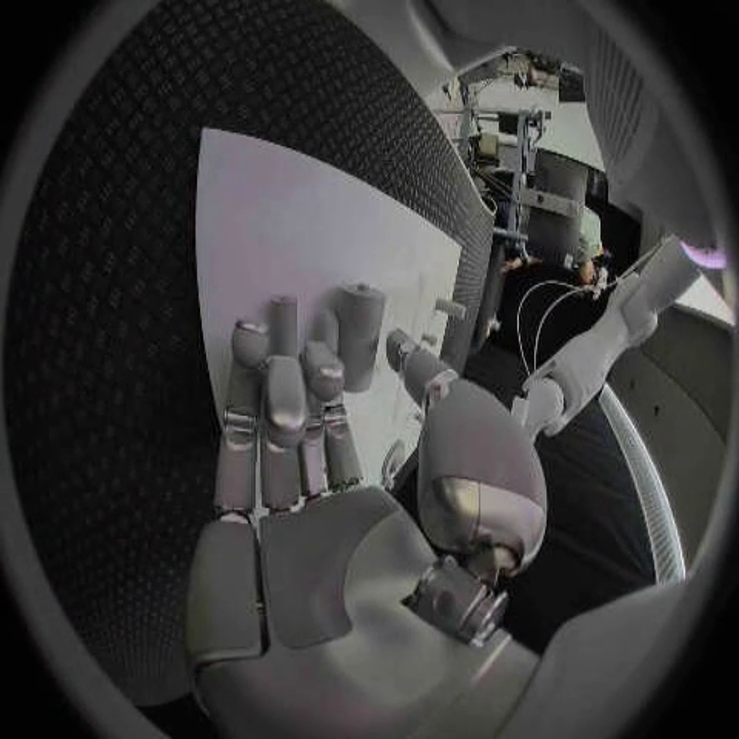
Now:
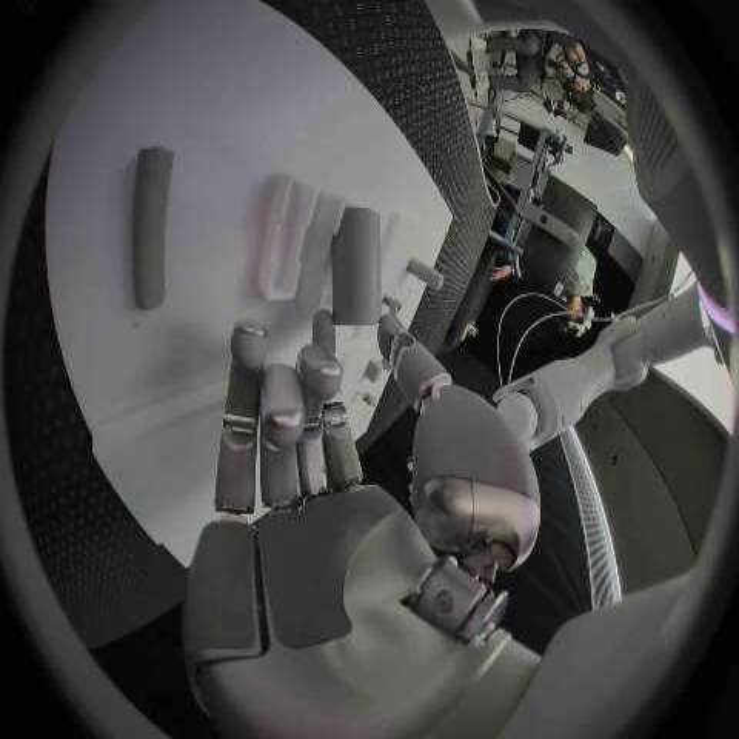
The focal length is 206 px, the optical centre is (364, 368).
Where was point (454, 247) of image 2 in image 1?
[466, 266]
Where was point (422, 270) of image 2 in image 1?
[445, 305]
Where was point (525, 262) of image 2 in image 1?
[531, 246]
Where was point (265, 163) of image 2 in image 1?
[346, 281]
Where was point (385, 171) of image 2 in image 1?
[412, 248]
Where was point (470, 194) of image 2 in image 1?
[472, 220]
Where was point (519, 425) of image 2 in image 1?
[548, 406]
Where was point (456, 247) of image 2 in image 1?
[467, 265]
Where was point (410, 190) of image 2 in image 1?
[429, 250]
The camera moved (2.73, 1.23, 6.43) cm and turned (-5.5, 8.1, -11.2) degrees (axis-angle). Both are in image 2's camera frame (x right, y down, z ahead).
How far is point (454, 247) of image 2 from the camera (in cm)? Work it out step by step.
Match in image 1: (466, 266)
Lens distortion: too large to triangulate
Estimated depth ≈ 34.7 cm
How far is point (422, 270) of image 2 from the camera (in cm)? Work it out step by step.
Match in image 1: (445, 305)
Lens distortion: too large to triangulate
Estimated depth ≈ 21.3 cm
